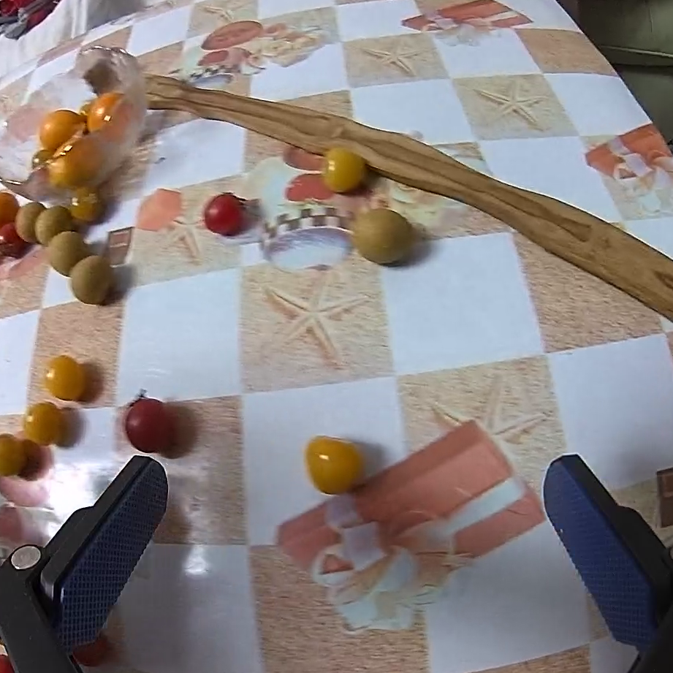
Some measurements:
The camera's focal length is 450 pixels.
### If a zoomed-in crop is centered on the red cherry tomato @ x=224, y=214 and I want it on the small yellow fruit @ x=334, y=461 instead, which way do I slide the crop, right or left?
right

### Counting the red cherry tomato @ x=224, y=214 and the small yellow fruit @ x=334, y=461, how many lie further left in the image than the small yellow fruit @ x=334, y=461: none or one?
one

